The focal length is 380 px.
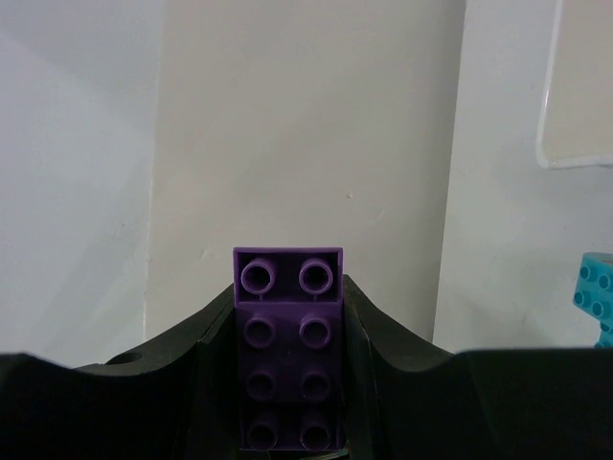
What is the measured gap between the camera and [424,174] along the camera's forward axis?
717mm

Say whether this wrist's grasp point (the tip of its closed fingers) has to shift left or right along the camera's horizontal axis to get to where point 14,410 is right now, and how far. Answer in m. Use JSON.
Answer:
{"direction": "left", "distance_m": 0.021}

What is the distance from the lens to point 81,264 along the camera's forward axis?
2.613 ft

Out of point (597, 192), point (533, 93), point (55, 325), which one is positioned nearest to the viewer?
point (597, 192)

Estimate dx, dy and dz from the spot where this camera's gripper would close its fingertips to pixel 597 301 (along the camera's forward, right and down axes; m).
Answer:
(0.060, 0.167, 0.019)

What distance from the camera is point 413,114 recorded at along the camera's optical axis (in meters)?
0.71

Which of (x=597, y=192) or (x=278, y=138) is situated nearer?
(x=597, y=192)

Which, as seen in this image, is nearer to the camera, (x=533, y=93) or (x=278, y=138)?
(x=533, y=93)

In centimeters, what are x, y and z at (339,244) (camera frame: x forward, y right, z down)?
(73.6, 6.0, 2.3)

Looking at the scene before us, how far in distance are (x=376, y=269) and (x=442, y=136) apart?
281 millimetres

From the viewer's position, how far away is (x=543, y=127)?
0.662 feet

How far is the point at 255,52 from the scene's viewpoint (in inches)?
27.73

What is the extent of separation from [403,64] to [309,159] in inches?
9.72

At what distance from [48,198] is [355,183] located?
0.64 m

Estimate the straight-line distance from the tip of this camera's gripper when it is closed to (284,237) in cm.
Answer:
58.9

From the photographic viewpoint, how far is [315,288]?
0.359 ft

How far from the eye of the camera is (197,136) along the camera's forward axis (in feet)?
2.37

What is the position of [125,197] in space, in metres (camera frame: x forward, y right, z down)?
(0.779, -0.377, -0.072)

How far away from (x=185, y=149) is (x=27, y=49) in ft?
1.29

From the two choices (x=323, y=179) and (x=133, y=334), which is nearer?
(x=323, y=179)

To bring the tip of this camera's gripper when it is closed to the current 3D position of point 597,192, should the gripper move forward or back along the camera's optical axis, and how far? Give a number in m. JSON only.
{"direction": "forward", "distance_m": 0.134}

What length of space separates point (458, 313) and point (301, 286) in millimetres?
504

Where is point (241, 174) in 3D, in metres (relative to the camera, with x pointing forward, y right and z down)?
(0.727, -0.128, -0.111)

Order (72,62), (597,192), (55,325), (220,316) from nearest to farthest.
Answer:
(220,316), (597,192), (72,62), (55,325)

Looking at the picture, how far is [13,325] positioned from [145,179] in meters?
0.44

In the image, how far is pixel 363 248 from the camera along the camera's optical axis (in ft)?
2.41

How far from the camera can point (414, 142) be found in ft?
2.34
